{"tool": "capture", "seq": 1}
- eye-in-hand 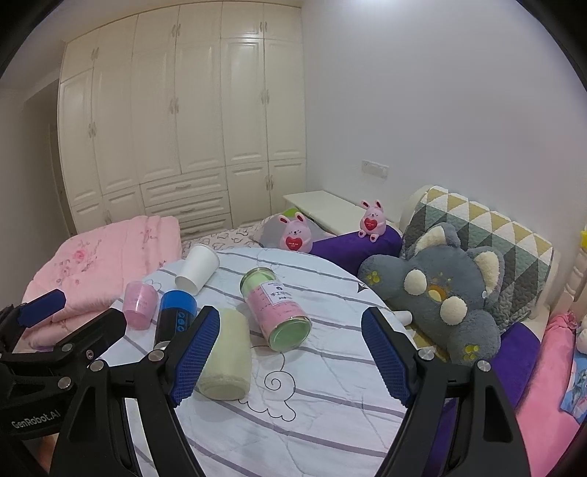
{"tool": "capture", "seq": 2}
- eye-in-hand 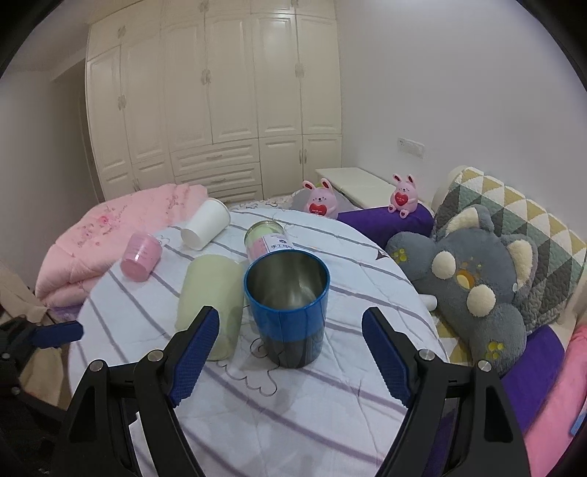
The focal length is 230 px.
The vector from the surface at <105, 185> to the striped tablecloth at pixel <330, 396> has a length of 2362 mm.
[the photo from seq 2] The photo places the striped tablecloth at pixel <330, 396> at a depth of 178 mm.
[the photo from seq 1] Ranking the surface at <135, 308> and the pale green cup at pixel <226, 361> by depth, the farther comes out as the surface at <135, 308>.
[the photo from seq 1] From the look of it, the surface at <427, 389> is 54 mm from the camera.
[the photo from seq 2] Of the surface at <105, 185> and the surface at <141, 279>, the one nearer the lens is the surface at <141, 279>.
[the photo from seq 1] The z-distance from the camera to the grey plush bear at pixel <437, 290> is 623 mm.
